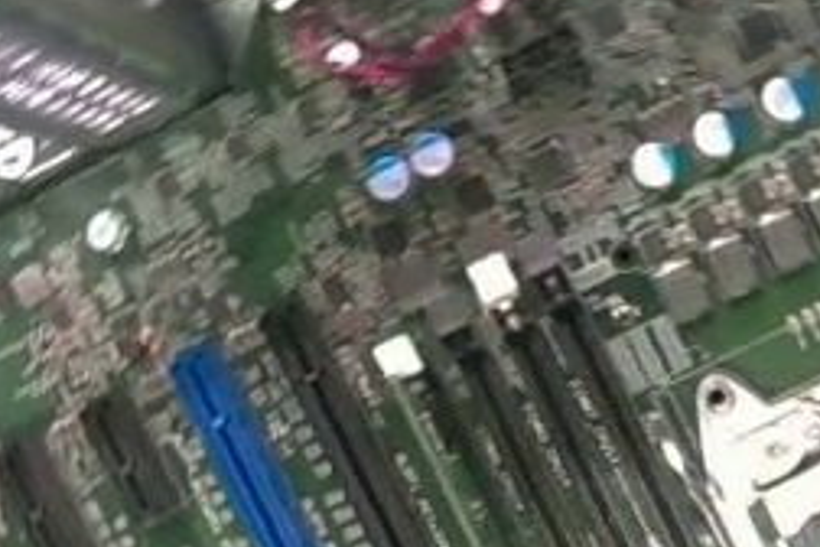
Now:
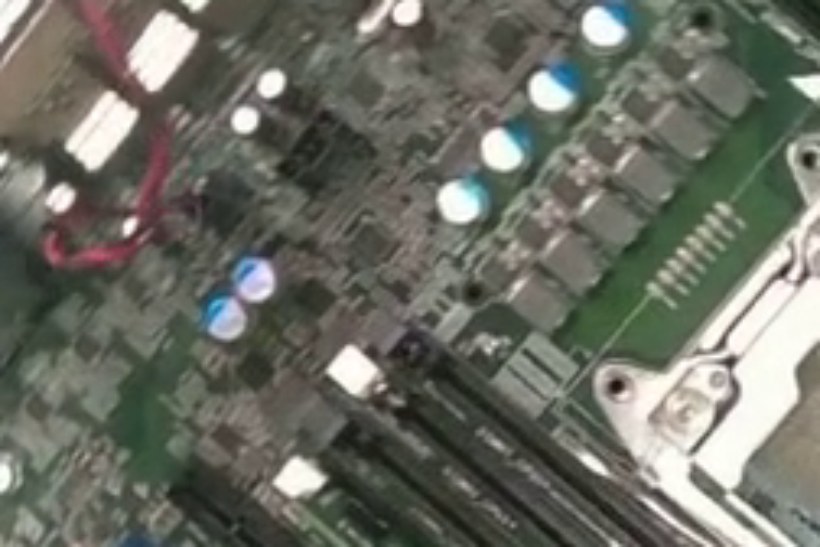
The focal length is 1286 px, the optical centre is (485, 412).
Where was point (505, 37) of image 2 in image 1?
[759, 30]
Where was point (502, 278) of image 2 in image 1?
[658, 252]
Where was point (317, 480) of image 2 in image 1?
[413, 365]
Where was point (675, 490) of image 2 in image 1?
[730, 516]
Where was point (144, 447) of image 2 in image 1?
[253, 264]
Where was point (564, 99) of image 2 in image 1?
[792, 112]
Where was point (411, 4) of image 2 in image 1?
out of view
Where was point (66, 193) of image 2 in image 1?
out of view
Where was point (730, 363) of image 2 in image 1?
out of view
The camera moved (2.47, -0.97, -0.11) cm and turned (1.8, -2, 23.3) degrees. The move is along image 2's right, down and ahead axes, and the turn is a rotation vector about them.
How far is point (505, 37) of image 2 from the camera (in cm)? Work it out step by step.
Match in image 1: (759, 30)
Lens distortion: small
Corrected for the turn = (759, 30) rotated by (-1.8, 2, -23.3) degrees = (637, -15)
Parallax in x = 637 − 505 = 132 px
Pixels from centre = 637 − 485 = 152 px
Depth = (focal length × move right − pixels from centre × move ahead) ÷ parallax = (1286 × 2.47 − 152 × (-0.11)) ÷ 132 = (3176.42 − (-16.72)) ÷ 132 = 3193.14 ÷ 132 = 24.2 cm
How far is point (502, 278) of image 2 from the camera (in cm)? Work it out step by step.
Match in image 1: (658, 252)
Lens distortion: small
Corrected for the turn = (658, 252) rotated by (-1.8, 2, -23.3) degrees = (632, 227)
Parallax in x = 632 − 502 = 130 px
Pixels from centre = 632 − 485 = 147 px
Depth = (focal length × move right − pixels from centre × move ahead) ÷ parallax = (1286 × 2.47 − 147 × (-0.11)) ÷ 130 = (3176.42 − (-16.17)) ÷ 130 = 3192.59 ÷ 130 = 24.6 cm
